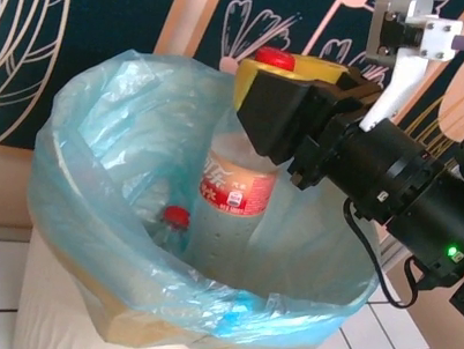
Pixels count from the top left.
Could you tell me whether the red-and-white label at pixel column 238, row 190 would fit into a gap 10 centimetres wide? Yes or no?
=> Yes.
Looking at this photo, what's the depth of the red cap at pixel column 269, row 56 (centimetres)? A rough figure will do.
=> The z-distance from the camera to the red cap at pixel column 269, row 56 is 33 centimetres.
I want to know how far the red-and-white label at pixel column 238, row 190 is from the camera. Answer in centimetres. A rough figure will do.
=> The camera sees the red-and-white label at pixel column 238, row 190 at a depth of 36 centimetres.
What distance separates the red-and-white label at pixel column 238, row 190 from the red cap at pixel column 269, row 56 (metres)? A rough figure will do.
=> The red-and-white label at pixel column 238, row 190 and the red cap at pixel column 269, row 56 sit about 0.10 metres from each other.
